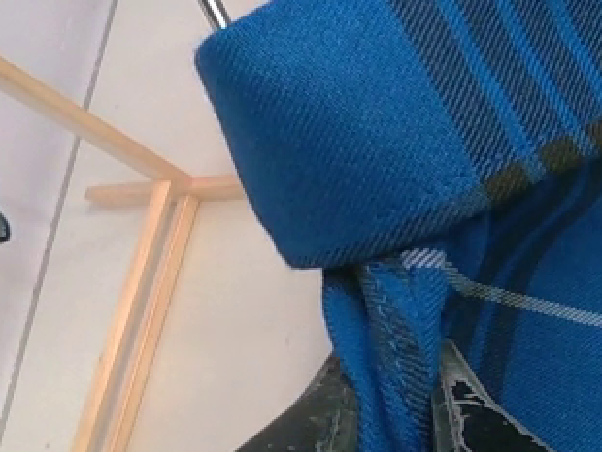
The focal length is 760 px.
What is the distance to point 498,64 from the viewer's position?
0.388 feet

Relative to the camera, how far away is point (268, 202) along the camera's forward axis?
122mm

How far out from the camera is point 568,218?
0.536 feet

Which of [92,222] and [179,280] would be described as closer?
[179,280]

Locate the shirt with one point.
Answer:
(558, 264)

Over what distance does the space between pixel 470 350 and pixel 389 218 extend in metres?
0.05

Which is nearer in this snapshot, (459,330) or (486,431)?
(486,431)

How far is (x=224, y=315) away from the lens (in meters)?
0.61

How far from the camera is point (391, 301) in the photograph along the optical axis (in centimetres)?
11.3

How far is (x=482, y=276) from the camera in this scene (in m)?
0.15

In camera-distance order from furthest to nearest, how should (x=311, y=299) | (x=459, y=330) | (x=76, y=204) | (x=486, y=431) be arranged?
1. (x=76, y=204)
2. (x=311, y=299)
3. (x=459, y=330)
4. (x=486, y=431)

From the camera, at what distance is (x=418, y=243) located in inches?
4.58

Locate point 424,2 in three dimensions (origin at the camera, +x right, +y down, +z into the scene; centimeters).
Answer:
(1.9, -3.5, 11.7)

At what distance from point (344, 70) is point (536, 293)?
0.247 ft

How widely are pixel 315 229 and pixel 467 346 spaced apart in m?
0.05

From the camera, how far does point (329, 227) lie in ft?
0.38

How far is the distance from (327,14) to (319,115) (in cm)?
1.5

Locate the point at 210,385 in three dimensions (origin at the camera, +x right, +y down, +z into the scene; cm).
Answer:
(-6.8, 12.3, 59.2)
